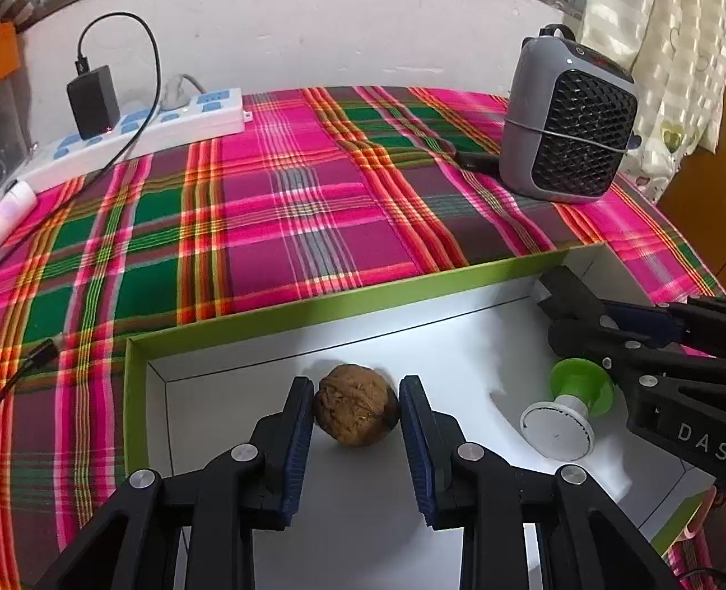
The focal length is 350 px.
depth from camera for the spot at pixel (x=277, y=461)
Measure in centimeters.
7.3

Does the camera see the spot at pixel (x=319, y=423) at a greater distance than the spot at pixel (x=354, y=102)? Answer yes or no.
no

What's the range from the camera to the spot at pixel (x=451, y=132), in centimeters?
31.4

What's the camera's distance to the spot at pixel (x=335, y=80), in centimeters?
43.9

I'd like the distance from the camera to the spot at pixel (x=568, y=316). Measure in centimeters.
14.3

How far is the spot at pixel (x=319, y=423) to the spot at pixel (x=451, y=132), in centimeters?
30.9

